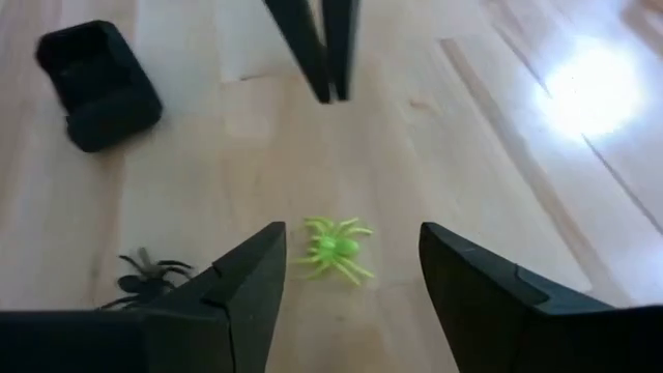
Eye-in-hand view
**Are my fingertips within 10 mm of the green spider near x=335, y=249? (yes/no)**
no

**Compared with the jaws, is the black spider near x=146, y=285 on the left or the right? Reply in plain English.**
Relative to my fingers, the black spider near x=146, y=285 is on my left.

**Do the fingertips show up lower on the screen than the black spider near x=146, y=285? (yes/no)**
No.

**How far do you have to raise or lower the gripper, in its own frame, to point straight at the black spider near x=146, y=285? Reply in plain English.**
The up/down move of the end effector in its own frame that lines it up with the black spider near x=146, y=285 is 21 mm down.

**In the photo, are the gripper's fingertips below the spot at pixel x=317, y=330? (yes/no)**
No.

